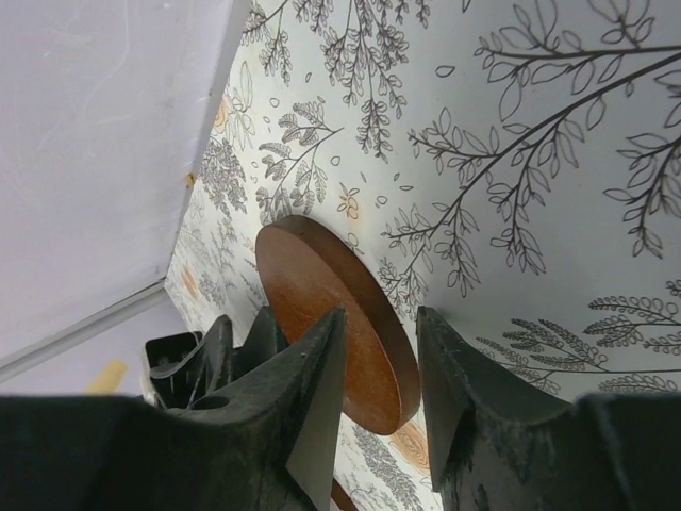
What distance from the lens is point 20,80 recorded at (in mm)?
178

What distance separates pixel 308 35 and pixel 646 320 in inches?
4.57

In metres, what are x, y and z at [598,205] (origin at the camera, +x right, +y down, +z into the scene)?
(0.049, -0.010, 0.084)

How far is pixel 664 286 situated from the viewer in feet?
0.261

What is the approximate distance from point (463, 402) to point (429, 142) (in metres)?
0.067

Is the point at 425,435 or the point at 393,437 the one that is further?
the point at 393,437

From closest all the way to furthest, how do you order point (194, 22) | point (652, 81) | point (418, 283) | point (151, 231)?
point (652, 81)
point (418, 283)
point (194, 22)
point (151, 231)

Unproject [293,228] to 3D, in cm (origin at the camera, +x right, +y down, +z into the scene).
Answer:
(-1.9, -1.1, 18.8)

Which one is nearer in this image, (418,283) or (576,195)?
(576,195)

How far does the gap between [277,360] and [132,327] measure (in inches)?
30.99

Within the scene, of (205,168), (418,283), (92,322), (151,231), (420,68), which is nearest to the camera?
(420,68)

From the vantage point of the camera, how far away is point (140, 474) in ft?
0.113

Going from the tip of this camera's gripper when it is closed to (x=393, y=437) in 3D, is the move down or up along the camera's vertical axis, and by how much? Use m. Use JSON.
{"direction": "down", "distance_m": 0.072}

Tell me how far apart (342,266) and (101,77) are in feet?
0.423

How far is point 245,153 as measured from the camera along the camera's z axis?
0.714 ft

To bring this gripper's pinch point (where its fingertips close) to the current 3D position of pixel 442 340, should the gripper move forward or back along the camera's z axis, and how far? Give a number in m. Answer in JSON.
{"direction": "back", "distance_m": 0.043}

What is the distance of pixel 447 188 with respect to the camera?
116mm

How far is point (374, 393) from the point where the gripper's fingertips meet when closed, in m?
0.055

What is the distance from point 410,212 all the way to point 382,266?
0.108ft

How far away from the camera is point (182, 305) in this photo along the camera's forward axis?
2.205 feet

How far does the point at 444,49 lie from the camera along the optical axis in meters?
0.098

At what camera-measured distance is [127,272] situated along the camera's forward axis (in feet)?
1.917

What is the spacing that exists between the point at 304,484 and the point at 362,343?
103 millimetres

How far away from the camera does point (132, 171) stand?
12.12 inches

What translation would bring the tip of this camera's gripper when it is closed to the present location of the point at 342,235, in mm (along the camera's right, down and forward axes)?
(-13, -27, 27)

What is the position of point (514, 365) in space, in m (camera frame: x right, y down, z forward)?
(0.049, 0.031, 0.126)
